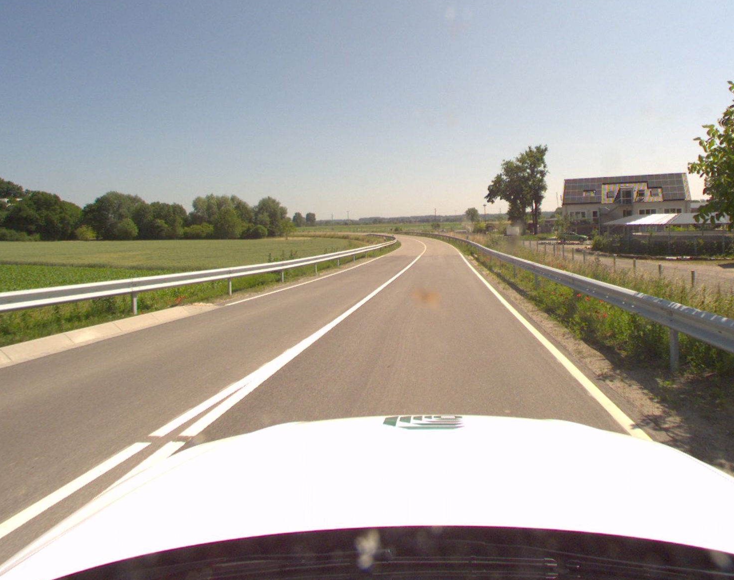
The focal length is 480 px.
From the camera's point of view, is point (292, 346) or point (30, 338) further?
point (30, 338)

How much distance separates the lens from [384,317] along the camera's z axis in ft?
29.7

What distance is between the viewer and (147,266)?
2128 inches

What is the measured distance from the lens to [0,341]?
26.5ft

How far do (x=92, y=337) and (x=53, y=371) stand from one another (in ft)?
7.92

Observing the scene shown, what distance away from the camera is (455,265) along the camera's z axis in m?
24.1

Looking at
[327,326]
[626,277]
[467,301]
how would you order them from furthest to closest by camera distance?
[626,277], [467,301], [327,326]

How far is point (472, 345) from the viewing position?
6701 mm

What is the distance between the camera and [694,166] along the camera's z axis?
18.4ft

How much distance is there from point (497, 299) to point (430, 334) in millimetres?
4379

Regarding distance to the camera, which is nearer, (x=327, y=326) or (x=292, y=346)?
(x=292, y=346)

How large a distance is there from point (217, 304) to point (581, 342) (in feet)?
28.5

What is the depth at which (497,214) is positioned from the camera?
60756 mm

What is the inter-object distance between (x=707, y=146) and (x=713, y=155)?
0.38 meters

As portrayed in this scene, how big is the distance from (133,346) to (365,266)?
18.5 m

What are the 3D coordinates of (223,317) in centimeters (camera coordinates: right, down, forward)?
(-277, 49, 1002)

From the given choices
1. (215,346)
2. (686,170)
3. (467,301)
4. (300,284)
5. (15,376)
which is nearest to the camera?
(686,170)

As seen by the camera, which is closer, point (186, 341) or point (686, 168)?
point (686, 168)

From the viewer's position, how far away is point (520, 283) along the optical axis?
1477 centimetres

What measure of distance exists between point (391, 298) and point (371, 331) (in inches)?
155

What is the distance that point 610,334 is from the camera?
6.99m

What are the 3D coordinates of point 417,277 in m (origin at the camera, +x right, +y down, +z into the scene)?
(1.91, -0.48, 17.36)

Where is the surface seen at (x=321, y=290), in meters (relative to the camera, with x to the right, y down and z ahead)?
(-1.24, -0.02, 14.28)
